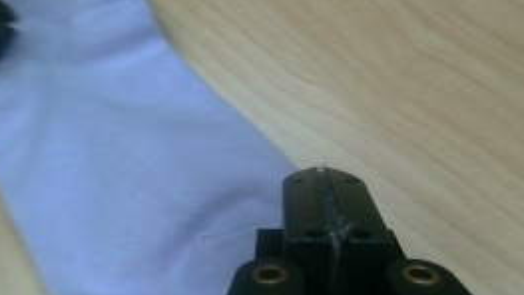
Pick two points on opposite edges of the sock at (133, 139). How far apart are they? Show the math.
True size ≈ 8.7 cm
Endpoints: (19, 226), (207, 85)
Apparent size = √((207 − 19)² + (226 − 85)²) = 235 px
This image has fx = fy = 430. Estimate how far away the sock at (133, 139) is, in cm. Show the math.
Distance from the camera = focal length × true size ÷ apparent size = 430 × 8.7 ÷ 235 = 15.9 cm
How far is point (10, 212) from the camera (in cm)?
15.4
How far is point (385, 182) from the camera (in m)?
0.17
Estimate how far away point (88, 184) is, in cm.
15.5
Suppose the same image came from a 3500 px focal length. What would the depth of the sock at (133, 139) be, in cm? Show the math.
Distance from the camera = focal length × true size ÷ apparent size = 3500 × 8.7 ÷ 235 = 129.6 cm
